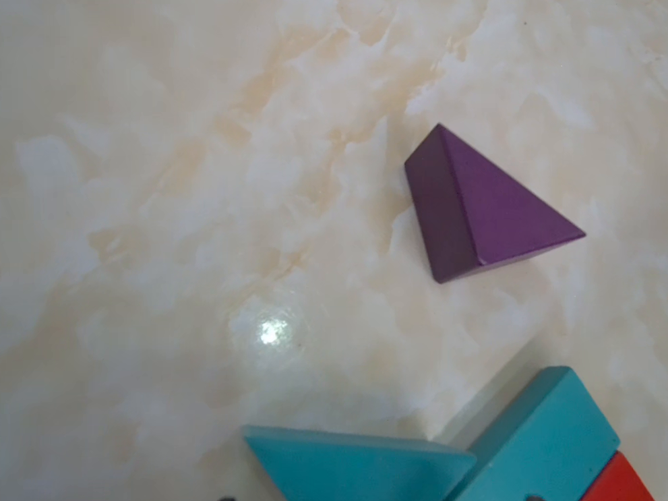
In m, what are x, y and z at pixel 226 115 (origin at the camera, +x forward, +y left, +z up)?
(0.147, 0.032, 0.039)

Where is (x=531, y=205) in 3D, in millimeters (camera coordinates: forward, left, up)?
(131, -60, 12)

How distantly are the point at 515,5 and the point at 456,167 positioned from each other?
4.04 inches

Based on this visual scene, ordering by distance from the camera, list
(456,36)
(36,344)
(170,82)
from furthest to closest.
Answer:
(456,36)
(170,82)
(36,344)

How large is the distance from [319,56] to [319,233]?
0.059m

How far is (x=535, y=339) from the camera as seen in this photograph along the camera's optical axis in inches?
6.07

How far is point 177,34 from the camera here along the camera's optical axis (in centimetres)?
15.0

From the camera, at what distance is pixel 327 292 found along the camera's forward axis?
14.2cm

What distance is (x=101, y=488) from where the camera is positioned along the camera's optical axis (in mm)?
118

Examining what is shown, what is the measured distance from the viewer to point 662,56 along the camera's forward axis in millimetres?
202

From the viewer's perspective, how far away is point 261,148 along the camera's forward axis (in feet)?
0.484

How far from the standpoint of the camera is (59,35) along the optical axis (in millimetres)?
142

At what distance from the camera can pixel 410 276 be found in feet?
0.489

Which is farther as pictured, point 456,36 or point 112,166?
point 456,36

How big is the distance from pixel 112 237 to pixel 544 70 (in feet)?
0.556

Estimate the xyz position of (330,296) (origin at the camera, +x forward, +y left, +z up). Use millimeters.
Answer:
(142, 0, -13)

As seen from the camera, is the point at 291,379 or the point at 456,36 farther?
the point at 456,36

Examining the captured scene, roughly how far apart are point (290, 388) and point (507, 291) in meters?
0.081

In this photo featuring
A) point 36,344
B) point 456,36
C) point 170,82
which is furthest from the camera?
point 456,36

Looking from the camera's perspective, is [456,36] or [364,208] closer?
[364,208]

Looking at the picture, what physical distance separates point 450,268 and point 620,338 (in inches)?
3.22

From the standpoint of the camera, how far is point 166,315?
130mm

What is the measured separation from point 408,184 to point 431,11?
6.8cm
